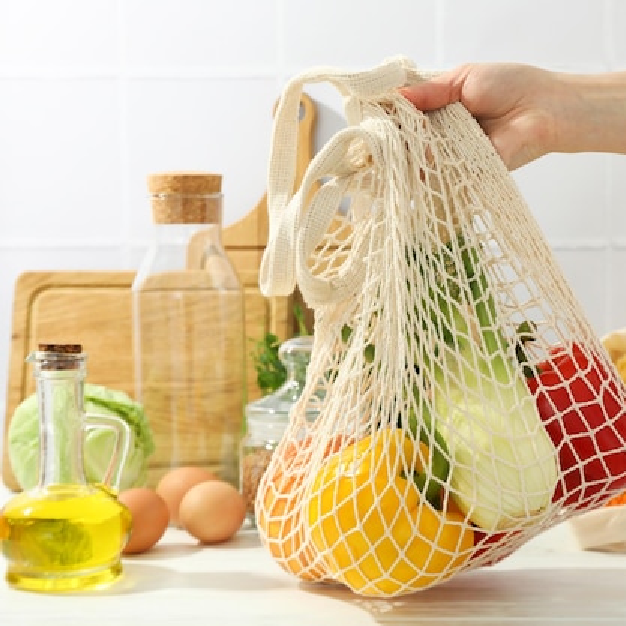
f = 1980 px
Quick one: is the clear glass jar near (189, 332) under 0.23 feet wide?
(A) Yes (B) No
(B) No
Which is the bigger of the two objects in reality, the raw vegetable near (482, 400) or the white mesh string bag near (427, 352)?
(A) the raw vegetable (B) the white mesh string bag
(B) the white mesh string bag
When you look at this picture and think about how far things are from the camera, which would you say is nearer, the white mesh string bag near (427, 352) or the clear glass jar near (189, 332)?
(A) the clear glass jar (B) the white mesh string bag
(B) the white mesh string bag
